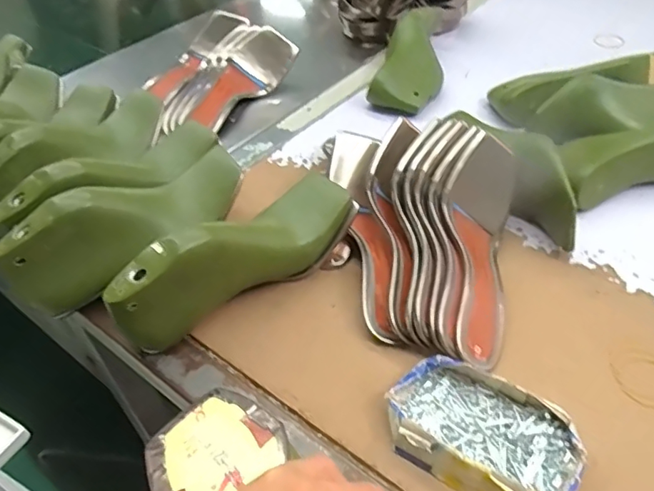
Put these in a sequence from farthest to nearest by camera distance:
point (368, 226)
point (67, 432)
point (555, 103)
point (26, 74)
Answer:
point (67, 432), point (26, 74), point (555, 103), point (368, 226)

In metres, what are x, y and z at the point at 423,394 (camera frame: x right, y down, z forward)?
(0.074, 0.115, 0.404)

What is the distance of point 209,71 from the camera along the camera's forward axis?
0.758 m

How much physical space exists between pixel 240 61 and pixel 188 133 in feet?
0.727

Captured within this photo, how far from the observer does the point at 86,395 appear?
1539 millimetres

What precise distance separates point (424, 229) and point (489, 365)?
13.3 cm

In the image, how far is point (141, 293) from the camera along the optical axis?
0.393m

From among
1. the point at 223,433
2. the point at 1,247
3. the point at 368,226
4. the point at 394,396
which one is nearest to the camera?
the point at 223,433

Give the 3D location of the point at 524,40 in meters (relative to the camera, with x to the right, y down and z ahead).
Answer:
(0.329, -0.342, 0.870)

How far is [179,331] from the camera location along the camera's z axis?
440mm

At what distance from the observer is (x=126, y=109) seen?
2.115 feet

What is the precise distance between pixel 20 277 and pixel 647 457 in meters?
0.513

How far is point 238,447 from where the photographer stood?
0.294 metres

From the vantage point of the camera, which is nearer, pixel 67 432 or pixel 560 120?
pixel 560 120

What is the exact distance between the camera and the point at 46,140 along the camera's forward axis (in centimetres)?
53.4

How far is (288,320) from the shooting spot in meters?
0.479

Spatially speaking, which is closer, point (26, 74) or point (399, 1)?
point (26, 74)

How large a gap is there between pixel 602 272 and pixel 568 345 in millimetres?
103

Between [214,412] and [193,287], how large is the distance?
122 millimetres

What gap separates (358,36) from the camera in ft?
2.911

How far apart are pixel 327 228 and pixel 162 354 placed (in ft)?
0.601

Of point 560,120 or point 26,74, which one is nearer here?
point 560,120

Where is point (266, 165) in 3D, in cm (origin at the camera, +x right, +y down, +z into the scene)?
(-7.5, -10.0, 65.0)
